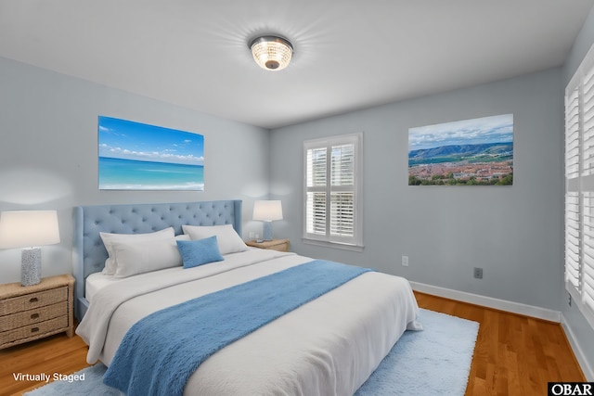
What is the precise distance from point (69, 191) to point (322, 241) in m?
3.31

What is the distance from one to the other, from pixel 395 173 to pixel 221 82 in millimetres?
2459

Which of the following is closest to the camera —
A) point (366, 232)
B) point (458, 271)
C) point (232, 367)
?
point (232, 367)

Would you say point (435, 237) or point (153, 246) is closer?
point (153, 246)

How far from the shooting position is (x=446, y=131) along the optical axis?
3.40 metres

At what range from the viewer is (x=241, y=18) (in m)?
1.98

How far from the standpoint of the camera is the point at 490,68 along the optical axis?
2748mm

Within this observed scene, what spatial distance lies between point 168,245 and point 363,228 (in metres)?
2.58

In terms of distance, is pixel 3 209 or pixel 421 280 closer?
pixel 3 209

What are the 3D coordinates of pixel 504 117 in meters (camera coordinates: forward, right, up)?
(3.03, 2.22, 0.86)

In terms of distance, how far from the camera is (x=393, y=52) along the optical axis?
8.05 feet

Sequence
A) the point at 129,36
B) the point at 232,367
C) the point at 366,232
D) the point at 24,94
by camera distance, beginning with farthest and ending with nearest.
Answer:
the point at 366,232
the point at 24,94
the point at 129,36
the point at 232,367

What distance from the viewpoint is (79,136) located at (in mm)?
2961

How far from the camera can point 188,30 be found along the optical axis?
2111mm

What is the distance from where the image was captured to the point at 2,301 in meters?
2.27

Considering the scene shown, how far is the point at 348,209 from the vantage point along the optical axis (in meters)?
4.28

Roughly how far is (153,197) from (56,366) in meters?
1.91

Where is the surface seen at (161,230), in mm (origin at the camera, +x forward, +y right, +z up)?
(3428, -1647, -393)

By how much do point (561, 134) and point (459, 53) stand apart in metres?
1.33

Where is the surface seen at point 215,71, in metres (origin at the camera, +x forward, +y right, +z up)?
(2.80, -0.80, 1.25)

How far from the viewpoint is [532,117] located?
289 cm

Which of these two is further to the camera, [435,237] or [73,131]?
[435,237]

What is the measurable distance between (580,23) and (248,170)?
4.08 m
